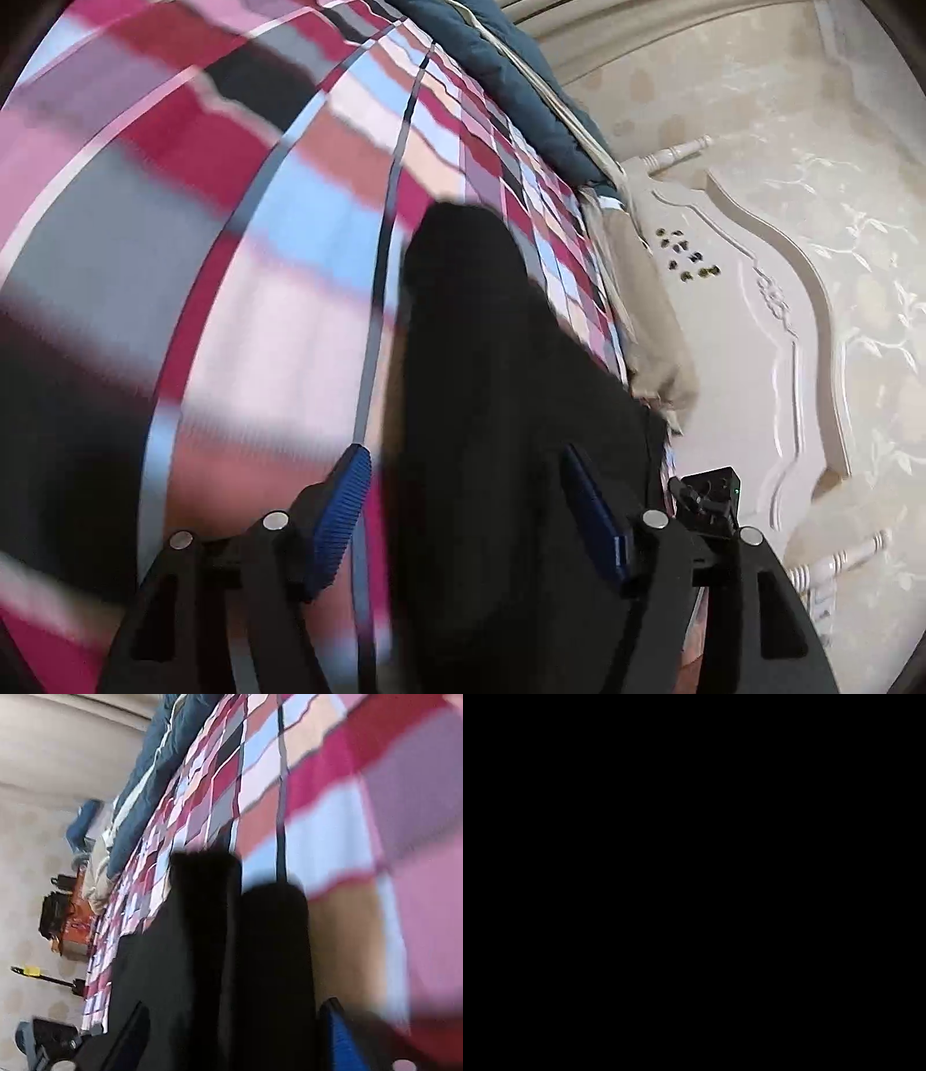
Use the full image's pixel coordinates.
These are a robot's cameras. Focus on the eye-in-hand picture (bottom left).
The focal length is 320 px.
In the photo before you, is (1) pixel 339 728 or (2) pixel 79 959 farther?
(2) pixel 79 959

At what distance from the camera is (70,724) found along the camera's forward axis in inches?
55.60

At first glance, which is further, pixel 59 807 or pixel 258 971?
pixel 59 807

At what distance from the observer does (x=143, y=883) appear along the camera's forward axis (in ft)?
2.056

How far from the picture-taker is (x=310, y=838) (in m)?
0.176

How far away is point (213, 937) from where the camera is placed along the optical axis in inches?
4.64

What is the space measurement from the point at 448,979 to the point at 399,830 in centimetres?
6.5

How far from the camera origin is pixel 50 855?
7.171 ft

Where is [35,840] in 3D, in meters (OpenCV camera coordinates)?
(-1.502, -0.368, 2.161)

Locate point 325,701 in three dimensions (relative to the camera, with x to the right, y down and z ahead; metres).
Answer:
(0.071, -0.143, 0.217)

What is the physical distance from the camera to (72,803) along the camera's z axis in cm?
208.4

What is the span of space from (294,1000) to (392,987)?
0.123ft

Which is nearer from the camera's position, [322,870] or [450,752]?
[450,752]

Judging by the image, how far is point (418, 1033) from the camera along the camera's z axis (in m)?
0.080

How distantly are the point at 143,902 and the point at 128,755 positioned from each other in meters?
1.366

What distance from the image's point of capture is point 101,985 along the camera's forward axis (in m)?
0.786

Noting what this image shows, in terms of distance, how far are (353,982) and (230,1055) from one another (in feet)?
0.179
